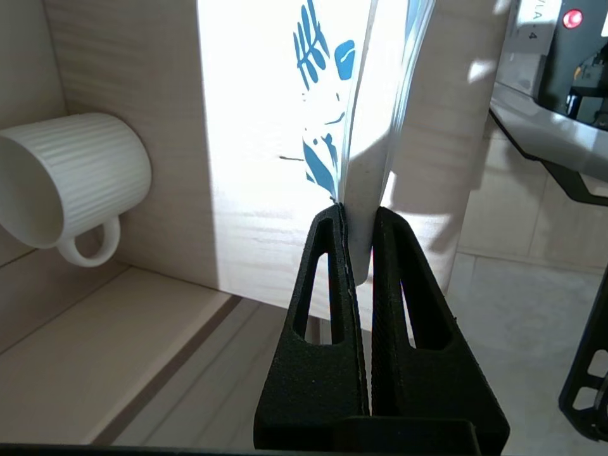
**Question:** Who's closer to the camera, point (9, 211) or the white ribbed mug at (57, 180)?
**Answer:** The white ribbed mug at (57, 180) is closest.

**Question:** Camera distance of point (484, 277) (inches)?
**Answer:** 43.1 in.

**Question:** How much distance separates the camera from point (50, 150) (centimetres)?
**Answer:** 29.9 cm or so.

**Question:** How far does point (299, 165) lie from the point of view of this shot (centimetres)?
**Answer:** About 32.7 cm from the camera.

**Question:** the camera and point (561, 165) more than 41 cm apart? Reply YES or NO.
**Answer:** YES

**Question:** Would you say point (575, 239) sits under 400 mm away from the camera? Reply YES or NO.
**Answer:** NO

